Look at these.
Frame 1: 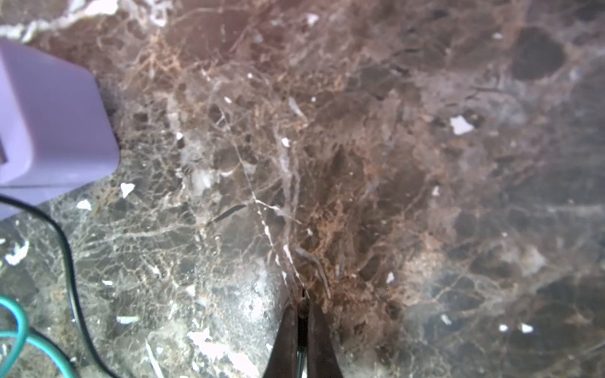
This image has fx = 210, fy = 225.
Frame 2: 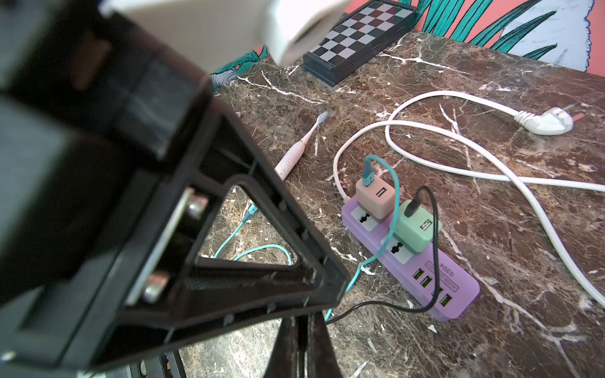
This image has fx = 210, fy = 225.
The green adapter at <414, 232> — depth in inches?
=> 8.0 inches
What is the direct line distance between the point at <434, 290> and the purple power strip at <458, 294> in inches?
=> 1.0 inches
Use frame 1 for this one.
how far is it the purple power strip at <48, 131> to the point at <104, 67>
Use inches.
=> 1.6 inches
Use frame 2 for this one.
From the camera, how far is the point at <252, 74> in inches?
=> 21.4 inches
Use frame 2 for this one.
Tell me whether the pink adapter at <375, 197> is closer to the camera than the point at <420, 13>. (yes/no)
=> yes
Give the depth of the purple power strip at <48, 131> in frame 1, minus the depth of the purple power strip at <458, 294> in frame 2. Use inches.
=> -5.2 inches
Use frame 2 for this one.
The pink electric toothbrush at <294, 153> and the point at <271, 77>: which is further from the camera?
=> the point at <271, 77>
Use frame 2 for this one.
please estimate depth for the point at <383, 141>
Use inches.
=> 13.9 inches
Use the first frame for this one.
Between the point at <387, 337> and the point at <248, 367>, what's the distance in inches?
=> 2.7 inches
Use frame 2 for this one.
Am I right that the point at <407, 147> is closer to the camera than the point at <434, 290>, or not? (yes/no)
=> no
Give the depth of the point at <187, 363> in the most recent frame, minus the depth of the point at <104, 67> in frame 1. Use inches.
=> 6.4 inches
